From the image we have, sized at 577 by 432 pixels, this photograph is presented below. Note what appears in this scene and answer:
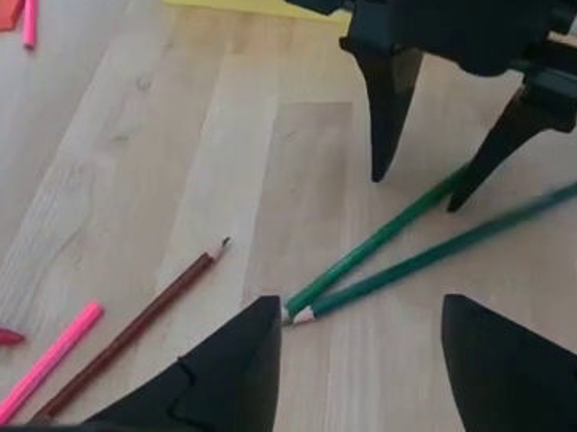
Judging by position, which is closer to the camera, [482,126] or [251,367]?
[251,367]

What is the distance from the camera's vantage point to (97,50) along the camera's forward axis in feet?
1.305

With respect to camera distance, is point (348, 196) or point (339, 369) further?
point (348, 196)

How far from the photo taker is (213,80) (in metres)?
0.359

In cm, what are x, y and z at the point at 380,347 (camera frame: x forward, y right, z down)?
(23.4, 4.3, 6.1)

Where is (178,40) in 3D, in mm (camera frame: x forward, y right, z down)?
(391, -81, -131)

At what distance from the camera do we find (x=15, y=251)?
297 mm

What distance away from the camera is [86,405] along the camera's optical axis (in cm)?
23.9

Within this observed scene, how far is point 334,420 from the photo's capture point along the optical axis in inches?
8.59

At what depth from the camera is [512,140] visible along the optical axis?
228mm

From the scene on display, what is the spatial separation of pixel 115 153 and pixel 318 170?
0.429ft

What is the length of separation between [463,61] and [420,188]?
111 mm

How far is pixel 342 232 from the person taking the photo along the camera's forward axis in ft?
0.895

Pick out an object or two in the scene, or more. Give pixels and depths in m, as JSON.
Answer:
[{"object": "pink stick", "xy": [43, 362], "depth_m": 0.249}, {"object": "brown pencil", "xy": [131, 331], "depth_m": 0.253}]

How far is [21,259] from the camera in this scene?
0.293 m

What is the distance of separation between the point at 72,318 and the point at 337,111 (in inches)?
7.59

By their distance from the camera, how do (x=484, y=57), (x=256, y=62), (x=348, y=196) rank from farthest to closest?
(x=256, y=62), (x=348, y=196), (x=484, y=57)

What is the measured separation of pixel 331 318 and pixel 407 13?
5.48 inches
